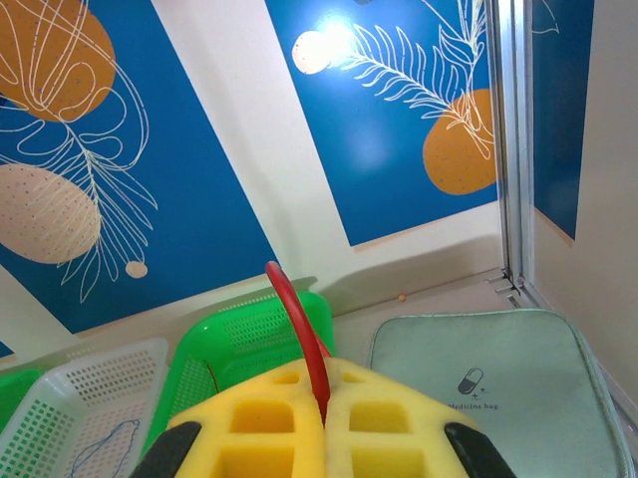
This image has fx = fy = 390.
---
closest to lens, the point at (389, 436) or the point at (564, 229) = the point at (389, 436)
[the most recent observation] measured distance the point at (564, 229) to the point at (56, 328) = 852mm
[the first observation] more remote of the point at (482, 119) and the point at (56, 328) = the point at (56, 328)
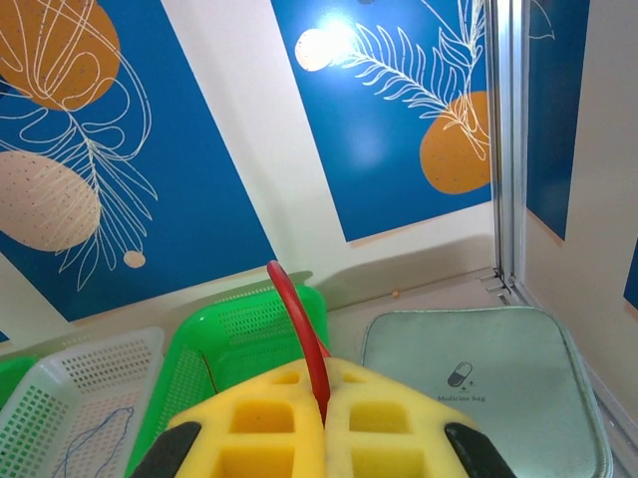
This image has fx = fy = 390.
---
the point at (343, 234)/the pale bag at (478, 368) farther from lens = the point at (343, 234)
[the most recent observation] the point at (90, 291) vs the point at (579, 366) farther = the point at (90, 291)
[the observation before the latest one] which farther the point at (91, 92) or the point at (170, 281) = the point at (170, 281)
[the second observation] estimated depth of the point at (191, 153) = 565mm
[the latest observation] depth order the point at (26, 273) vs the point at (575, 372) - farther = the point at (26, 273)
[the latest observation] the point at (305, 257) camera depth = 686mm
